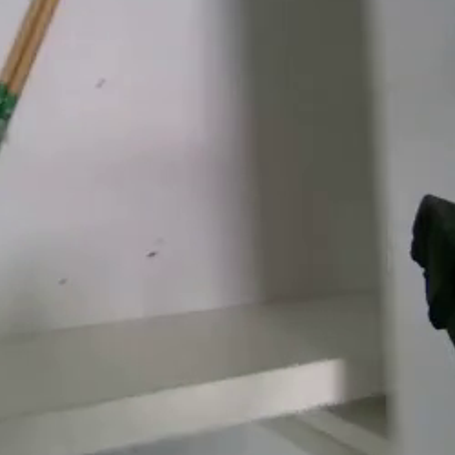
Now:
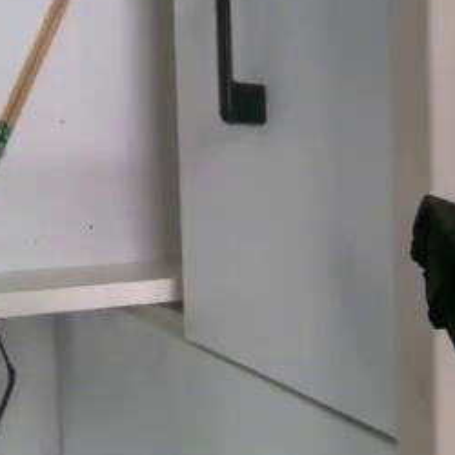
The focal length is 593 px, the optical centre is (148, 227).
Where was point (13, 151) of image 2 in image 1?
[19, 135]
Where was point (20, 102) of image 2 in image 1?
[32, 49]
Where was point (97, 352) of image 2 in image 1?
[158, 444]
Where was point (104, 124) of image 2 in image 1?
[168, 87]
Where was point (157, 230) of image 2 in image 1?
[254, 254]
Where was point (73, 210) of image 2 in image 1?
[123, 227]
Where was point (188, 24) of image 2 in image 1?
out of view
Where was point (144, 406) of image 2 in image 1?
out of view
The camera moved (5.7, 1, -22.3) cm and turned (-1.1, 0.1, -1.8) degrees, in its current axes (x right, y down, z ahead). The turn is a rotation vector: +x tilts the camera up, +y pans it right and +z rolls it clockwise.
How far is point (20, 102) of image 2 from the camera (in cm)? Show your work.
In image 1: (32, 49)
Lens distortion: small
Corrected for the turn = (32, 49) rotated by (1.1, -0.1, 1.8) degrees = (36, 33)
Shift in y = 33 - 102 = -69 px
Pixels from centre = 33 - 227 = -194 px
Depth = (focal length * move down - pixels from centre * move ahead) / shift = (593 * 1 - (-194) * (-22.3)) / (-69) = (593 - 4326.2) / (-69) = -3733.2 / (-69) = 54.1 cm
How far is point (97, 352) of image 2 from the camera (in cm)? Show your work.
In image 1: (158, 444)
Lens distortion: small
Corrected for the turn = (158, 444) rotated by (1.1, -0.1, 1.8) degrees = (150, 431)
Shift in y = 431 - 352 = 79 px
Pixels from centre = 431 - 227 = 204 px
Depth = (focal length * move down - pixels from centre * move ahead) / shift = (593 * 1 - 204 * (-22.3)) / 79 = (593 - (-4549.2)) / 79 = 5142.2 / 79 = 65.1 cm
